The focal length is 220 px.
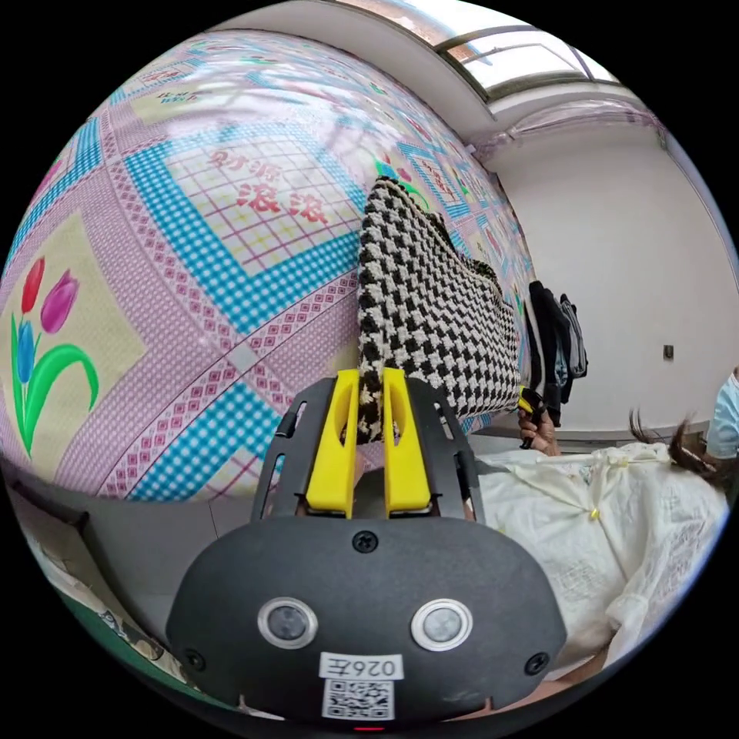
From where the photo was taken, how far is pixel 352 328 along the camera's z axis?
0.219m

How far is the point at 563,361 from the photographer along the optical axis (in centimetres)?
72.9

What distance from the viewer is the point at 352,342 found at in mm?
218

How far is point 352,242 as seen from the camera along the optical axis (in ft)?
0.741

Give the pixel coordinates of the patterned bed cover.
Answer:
[155,254]

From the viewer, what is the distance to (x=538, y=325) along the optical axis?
0.849 meters

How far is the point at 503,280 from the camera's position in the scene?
0.698m
